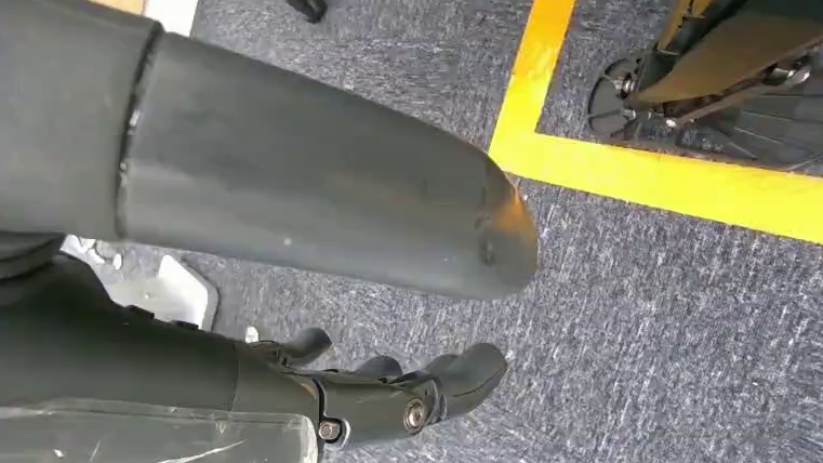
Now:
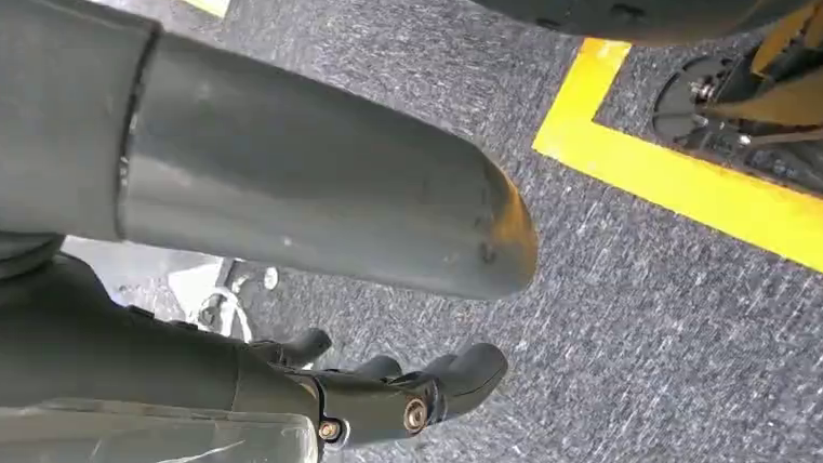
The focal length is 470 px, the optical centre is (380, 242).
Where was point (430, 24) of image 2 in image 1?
[372, 70]
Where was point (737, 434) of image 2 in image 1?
[727, 400]
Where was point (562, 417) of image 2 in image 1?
[562, 419]
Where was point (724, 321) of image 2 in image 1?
[691, 294]
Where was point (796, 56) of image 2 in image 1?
[690, 30]
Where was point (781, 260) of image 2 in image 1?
[727, 227]
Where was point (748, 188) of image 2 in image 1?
[685, 168]
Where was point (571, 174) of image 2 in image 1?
[526, 183]
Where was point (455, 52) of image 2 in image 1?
[400, 91]
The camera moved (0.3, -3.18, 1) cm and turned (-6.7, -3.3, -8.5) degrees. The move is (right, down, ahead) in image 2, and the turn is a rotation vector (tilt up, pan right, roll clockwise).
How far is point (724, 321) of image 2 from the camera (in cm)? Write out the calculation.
Match in image 1: (691, 294)
Lens distortion: small
With the camera's turn undone = (691, 294) rotated by (6.7, 3.3, 8.5) degrees = (720, 289)
Parallax in y = 289 - 321 = -32 px
Pixels from centre = 289 - 242 = 47 px
Depth = (focal length * move down - pixels from centre * move ahead) / parallax = (470 * (-3.18) - 47 * 1) / (-32) = (-1494.6 - 47) / (-32) = -1541.6 / (-32) = 48.2 cm
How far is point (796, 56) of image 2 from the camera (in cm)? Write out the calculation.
Match in image 1: (690, 30)
Lens distortion: small
With the camera's turn undone = (690, 30) rotated by (6.7, 3.3, 8.5) degrees = (786, 5)
Parallax in y = 5 - 56 = -51 px
Pixels from centre = 5 - 242 = -237 px
Depth = (focal length * move down - pixels from centre * move ahead) / parallax = (470 * (-3.18) - (-237) * 1) / (-51) = (-1494.6 - (-237)) / (-51) = -1257.6 / (-51) = 24.7 cm
